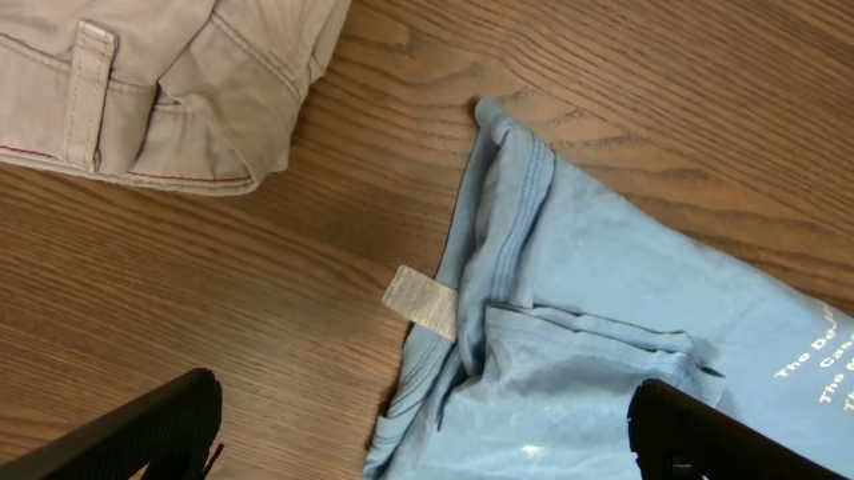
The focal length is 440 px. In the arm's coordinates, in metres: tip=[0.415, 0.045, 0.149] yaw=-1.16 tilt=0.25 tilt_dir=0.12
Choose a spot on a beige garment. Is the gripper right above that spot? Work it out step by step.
Beige garment: pixel (155, 86)
Where the gripper would land: (406, 242)
Gap right in the image ≈ -0.099 m
Gap up in the image ≈ 0.076 m
Image right, in the arm's axes = (cos(yaw), sin(yaw)) = (cos(-1.16), sin(-1.16)) = (0.399, -0.917)
Image up, in the arm's axes = (-sin(yaw), cos(yaw)) = (0.917, 0.399)
Move = gap right * image right + gap up * image up = -0.099 * (0.399, -0.917) + 0.076 * (0.917, 0.399) = (0.030, 0.121) m
Target = tip + move = (0.415, 0.045) + (0.030, 0.121) = (0.445, 0.166) m
Distance to move = sqrt(0.030^2 + 0.121^2) = 0.125 m
Lined up (within 0.02 m)? 0.125 >= 0.02, so no
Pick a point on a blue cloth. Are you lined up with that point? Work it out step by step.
Blue cloth: pixel (606, 304)
Where the gripper would land: (406, 242)
Gap right in the image ≈ 0.115 m
Gap up in the image ≈ -0.034 m
Image right, in the arm's axes = (cos(yaw), sin(yaw)) = (cos(-1.16), sin(-1.16)) = (0.399, -0.917)
Image up, in the arm's axes = (-sin(yaw), cos(yaw)) = (0.917, 0.399)
Move = gap right * image right + gap up * image up = 0.115 * (0.399, -0.917) + (-0.034) * (0.917, 0.399) = (0.015, -0.119) m
Target = tip + move = (0.415, 0.045) + (0.015, -0.119) = (0.430, -0.074) m
Distance to move = sqrt(0.015^2 + (-0.119)^2) = 0.120 m
Lined up (within 0.02 m)? 0.120 >= 0.02, so no
